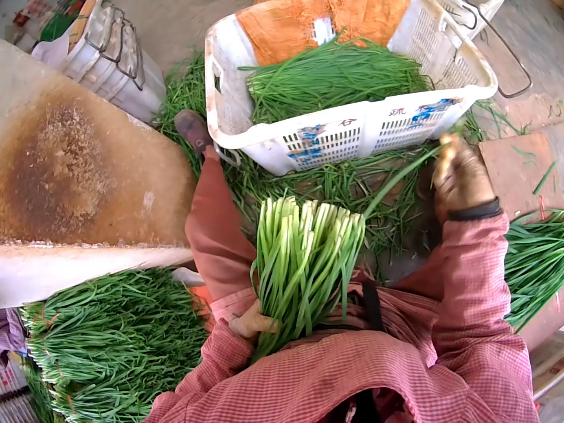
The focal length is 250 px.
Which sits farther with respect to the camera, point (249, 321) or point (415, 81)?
point (415, 81)

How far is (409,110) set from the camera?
0.468 meters

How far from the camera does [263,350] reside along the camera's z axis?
0.309 m

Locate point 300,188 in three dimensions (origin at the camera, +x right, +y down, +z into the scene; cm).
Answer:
(6.0, -7.3, 79.8)

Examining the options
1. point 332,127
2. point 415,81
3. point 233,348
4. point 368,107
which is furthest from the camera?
point 415,81

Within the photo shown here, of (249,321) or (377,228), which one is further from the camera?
(377,228)

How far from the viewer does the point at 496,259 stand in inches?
8.33

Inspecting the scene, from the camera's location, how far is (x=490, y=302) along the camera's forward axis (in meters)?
0.215

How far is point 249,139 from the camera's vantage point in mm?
468

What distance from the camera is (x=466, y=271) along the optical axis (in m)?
0.240

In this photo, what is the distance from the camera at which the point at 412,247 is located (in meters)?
0.730

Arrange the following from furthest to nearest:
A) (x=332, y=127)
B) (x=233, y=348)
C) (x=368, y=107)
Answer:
1. (x=332, y=127)
2. (x=368, y=107)
3. (x=233, y=348)

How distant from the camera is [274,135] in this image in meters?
0.471

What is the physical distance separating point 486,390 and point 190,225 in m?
0.550

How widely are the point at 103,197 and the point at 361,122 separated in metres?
0.553

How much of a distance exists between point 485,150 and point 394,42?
0.570 meters

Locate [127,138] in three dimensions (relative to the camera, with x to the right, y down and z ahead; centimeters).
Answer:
(-39.4, -18.7, 52.7)

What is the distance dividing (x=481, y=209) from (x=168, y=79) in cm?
134.0

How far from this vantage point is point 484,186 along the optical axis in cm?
21.9

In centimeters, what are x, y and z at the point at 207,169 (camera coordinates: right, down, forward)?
(-22.4, -12.7, 71.7)

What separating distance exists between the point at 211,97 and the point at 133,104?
528 mm

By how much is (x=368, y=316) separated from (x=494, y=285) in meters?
0.205

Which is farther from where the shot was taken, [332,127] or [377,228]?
[377,228]
